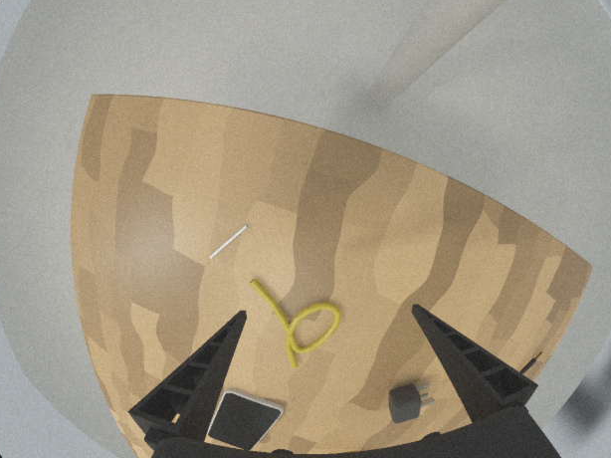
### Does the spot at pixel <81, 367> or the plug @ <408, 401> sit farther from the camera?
The spot at pixel <81, 367>.

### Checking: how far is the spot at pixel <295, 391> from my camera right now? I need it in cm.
21.9 centimetres.

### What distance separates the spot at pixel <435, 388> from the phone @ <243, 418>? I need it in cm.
24.1 centimetres.

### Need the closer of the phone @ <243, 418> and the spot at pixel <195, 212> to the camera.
The spot at pixel <195, 212>.

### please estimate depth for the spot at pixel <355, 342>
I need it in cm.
20.3 centimetres.

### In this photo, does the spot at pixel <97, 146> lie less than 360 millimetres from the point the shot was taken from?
Yes.

